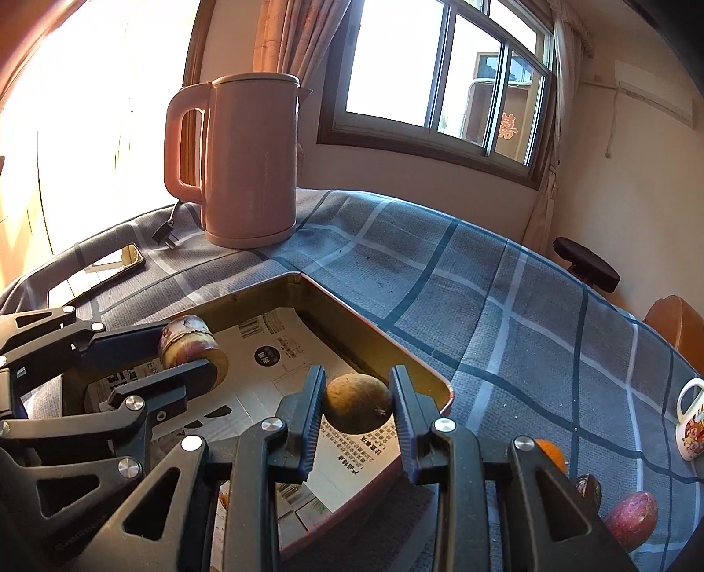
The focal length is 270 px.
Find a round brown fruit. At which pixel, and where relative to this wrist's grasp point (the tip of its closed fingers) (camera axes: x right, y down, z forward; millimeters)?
(358, 409), offset (0, 3, -33)

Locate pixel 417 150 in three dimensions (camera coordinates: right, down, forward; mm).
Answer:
(299, -733, 1128)

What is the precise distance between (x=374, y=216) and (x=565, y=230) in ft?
7.638

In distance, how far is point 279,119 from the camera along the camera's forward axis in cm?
26.0

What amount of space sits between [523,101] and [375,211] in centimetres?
209.6

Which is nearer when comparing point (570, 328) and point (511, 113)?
point (570, 328)

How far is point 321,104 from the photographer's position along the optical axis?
83.7 cm

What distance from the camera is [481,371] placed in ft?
0.656

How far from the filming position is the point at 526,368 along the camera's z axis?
0.675 ft

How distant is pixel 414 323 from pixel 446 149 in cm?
134.4

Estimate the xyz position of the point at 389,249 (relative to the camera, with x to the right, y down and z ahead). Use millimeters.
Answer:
(42, -65, 325)

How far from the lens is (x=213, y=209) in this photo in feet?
0.992

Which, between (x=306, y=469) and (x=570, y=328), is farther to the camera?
(x=570, y=328)

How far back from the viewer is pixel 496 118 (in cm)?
122.4

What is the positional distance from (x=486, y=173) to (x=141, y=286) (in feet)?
5.737

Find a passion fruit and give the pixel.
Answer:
(632,518)

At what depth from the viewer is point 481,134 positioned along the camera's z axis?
1.333 meters

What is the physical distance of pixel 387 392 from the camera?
104 mm

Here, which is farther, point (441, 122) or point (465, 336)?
point (441, 122)
